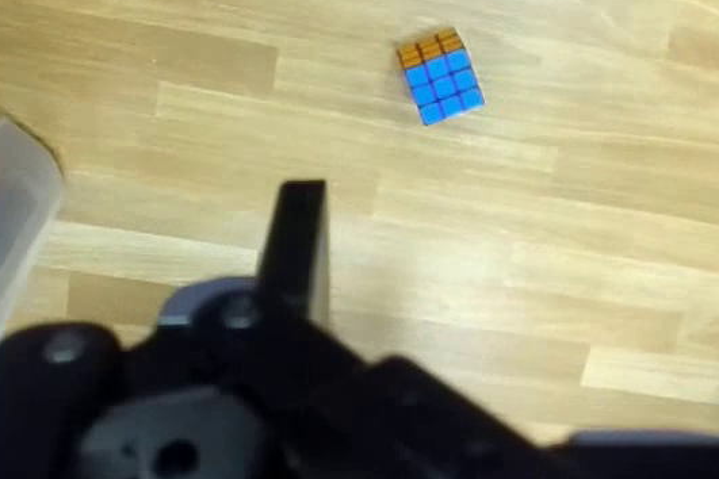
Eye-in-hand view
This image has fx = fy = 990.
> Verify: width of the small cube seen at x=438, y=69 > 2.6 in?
no
